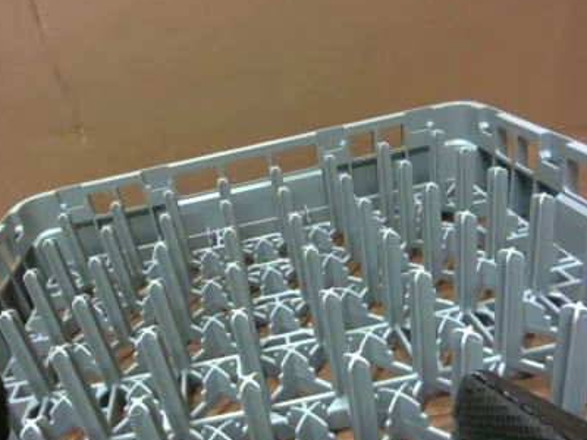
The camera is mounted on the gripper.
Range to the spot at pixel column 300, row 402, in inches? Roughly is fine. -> I'd estimate 12 in.
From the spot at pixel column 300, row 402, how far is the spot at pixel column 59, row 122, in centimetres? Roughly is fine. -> I'd say 44 cm.
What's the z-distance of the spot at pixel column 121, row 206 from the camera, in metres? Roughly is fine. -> Around 0.49 m.
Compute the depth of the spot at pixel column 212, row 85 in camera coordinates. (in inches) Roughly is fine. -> 22 in.
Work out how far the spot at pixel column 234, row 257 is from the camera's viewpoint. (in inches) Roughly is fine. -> Estimated at 19 in.
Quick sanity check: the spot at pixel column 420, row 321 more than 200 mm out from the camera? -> Yes.
